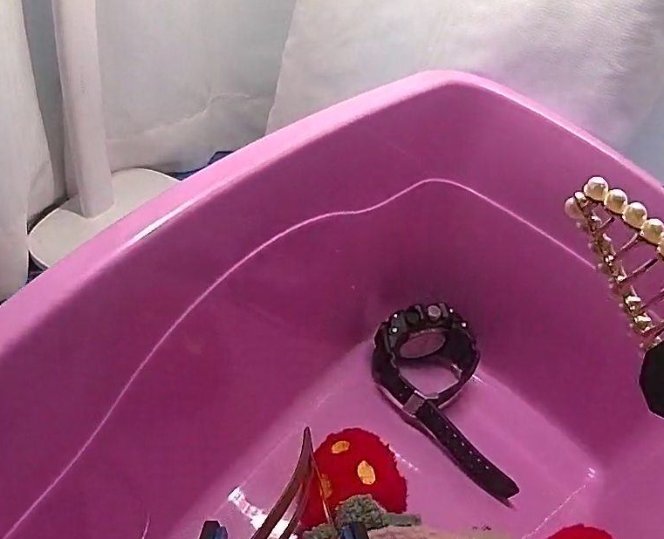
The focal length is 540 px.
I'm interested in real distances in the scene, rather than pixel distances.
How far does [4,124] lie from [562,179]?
0.33 m

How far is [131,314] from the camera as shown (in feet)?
0.52

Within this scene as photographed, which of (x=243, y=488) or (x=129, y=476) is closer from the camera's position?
(x=129, y=476)

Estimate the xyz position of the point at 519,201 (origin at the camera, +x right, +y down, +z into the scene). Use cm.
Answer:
(10.9, -4.4, 30.2)

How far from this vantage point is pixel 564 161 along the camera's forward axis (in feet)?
0.91

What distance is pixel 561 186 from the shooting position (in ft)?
0.93

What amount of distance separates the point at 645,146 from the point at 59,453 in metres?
0.36

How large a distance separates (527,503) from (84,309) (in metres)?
0.29

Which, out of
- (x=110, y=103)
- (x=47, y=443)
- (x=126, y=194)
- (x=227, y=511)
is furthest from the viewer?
(x=126, y=194)

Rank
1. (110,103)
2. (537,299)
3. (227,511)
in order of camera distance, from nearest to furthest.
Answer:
(227,511) < (537,299) < (110,103)

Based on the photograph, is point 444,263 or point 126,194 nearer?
point 444,263

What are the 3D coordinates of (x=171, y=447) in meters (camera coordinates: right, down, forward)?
(-0.070, 0.076, 0.215)

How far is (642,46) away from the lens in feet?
0.74

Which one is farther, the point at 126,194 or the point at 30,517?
the point at 126,194

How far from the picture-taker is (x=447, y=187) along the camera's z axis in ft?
1.04

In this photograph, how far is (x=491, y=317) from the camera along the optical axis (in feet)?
1.14

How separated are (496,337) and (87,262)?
282 mm

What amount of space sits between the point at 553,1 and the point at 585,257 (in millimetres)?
146

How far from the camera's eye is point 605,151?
0.26 meters

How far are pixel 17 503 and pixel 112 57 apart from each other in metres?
0.31

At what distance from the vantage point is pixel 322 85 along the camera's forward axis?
1.265 feet

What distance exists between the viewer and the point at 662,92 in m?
0.28

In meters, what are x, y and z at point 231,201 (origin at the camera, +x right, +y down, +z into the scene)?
(-0.033, -0.023, 0.178)
